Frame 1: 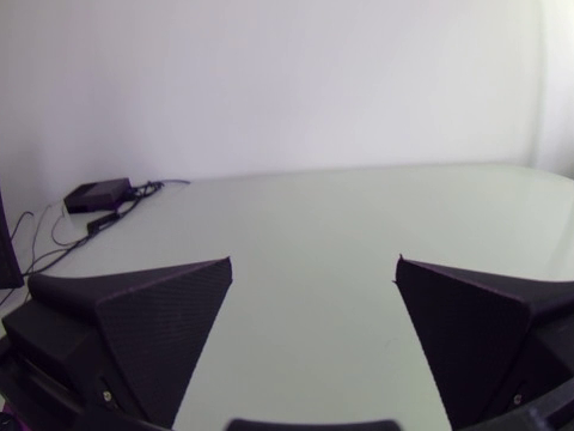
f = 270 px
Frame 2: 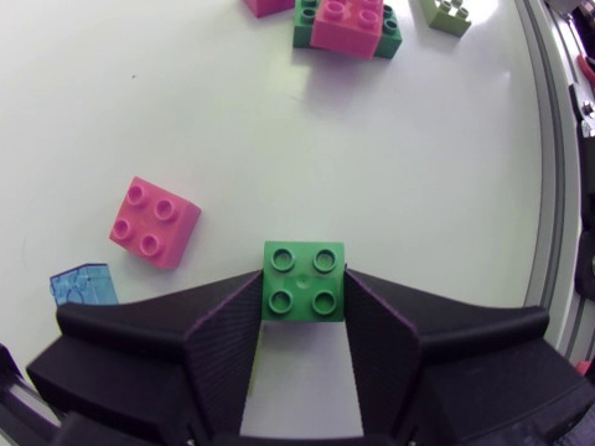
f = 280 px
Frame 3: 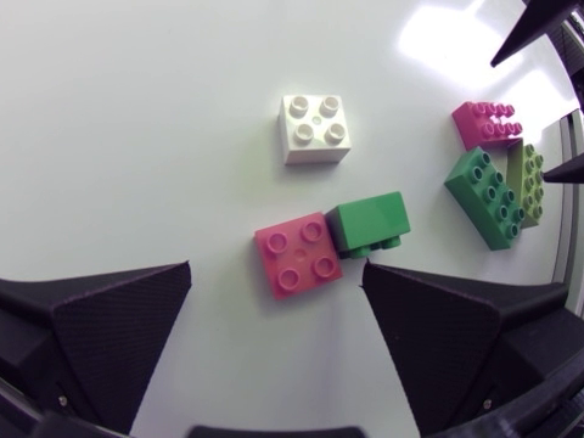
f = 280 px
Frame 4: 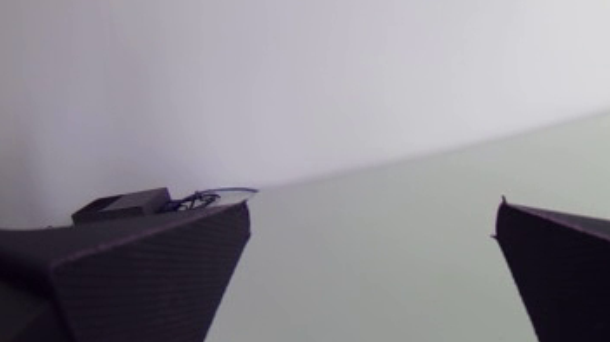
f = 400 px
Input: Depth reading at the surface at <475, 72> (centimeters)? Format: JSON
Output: {"estimate_cm": 70.0}
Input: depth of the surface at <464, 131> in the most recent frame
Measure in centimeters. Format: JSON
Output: {"estimate_cm": 74.4}
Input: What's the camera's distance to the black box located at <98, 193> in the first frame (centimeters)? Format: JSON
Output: {"estimate_cm": 66.9}
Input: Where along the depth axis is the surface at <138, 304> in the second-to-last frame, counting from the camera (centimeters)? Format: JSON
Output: {"estimate_cm": 7.3}
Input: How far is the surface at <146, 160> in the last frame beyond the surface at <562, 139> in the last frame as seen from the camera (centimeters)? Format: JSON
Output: {"estimate_cm": 27.0}
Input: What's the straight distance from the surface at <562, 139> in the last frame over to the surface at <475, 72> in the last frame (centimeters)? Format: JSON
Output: {"estimate_cm": 21.9}
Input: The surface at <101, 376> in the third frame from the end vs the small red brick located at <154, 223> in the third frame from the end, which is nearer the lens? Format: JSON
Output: {"estimate": "surface at <101, 376> in the third frame from the end"}
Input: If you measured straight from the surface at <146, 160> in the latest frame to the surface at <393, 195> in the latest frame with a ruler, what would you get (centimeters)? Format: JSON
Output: {"estimate_cm": 58.6}
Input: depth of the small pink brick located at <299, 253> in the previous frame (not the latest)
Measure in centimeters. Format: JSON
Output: {"estimate_cm": 11.8}
